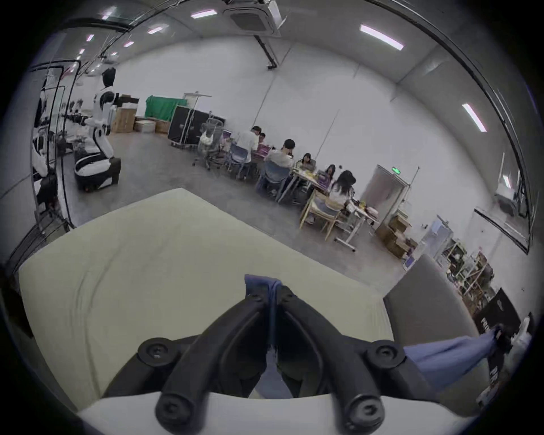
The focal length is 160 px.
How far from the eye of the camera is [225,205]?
2.399 meters

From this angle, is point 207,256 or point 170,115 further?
point 170,115

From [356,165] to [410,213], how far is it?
3.000 metres

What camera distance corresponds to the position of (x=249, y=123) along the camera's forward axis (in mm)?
5316

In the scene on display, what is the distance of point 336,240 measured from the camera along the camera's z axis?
2.985 meters

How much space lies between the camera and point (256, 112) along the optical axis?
5094mm

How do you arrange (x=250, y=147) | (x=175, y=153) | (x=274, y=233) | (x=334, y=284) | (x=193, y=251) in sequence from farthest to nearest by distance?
1. (x=175, y=153)
2. (x=250, y=147)
3. (x=274, y=233)
4. (x=334, y=284)
5. (x=193, y=251)

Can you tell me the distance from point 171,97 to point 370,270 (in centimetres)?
1023.2

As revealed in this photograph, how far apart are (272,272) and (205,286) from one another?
1.271ft

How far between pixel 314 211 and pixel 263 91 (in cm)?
509.6

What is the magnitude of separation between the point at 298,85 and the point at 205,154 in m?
4.220

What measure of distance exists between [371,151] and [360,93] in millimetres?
2174

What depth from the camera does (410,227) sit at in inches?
192.94

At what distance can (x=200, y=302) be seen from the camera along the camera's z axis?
1.809 feet

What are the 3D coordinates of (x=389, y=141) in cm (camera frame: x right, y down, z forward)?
(408.8, -269.7, 423.4)

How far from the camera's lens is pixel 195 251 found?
0.770 metres

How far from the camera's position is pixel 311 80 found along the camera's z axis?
419.6 cm

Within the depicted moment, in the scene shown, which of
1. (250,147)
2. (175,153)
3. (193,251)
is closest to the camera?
(193,251)

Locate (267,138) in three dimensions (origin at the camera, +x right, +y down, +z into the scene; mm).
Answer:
(-153, -2875, 5359)

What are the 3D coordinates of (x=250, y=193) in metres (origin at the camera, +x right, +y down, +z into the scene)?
(-0.451, -0.505, 3.245)

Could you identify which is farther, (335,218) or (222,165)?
(222,165)

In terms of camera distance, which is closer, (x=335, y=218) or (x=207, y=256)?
(x=207, y=256)

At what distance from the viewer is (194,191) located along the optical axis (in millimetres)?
2376
